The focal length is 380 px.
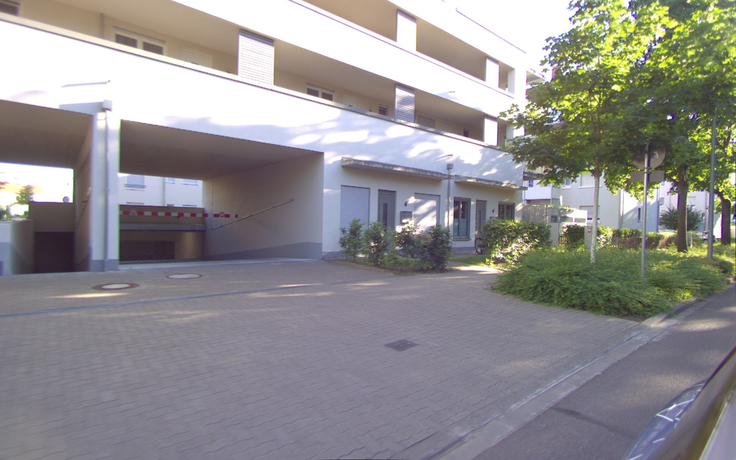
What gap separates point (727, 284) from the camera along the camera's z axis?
10218 millimetres

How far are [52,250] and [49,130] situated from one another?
18.3m

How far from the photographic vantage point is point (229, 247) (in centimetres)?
2020

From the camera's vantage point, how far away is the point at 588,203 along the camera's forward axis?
3368cm

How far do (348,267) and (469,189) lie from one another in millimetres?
9623

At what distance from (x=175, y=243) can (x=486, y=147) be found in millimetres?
23732

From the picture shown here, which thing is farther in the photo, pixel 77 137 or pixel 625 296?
pixel 77 137

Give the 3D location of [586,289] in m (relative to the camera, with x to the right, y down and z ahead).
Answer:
(4.12, 1.13, 7.02)

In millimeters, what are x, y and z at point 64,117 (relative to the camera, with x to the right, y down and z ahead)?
(-7469, -2597, 9530)

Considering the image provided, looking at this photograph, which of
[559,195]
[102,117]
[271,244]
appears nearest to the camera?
[102,117]

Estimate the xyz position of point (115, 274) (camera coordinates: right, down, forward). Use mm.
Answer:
(-5583, 1059, 8574)

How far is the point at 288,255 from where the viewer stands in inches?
593

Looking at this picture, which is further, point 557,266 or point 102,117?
point 102,117

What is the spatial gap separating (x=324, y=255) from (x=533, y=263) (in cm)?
696

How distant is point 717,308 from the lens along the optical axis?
7172 mm

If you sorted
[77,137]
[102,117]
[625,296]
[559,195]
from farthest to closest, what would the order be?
[559,195]
[77,137]
[102,117]
[625,296]

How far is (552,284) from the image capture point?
24.3ft

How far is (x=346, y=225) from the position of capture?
13.8 metres

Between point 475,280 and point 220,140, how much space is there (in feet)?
28.1

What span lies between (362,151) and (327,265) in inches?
192

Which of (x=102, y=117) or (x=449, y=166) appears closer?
(x=102, y=117)

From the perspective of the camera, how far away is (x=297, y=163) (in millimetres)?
14644

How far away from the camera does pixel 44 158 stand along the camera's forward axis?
1661 centimetres
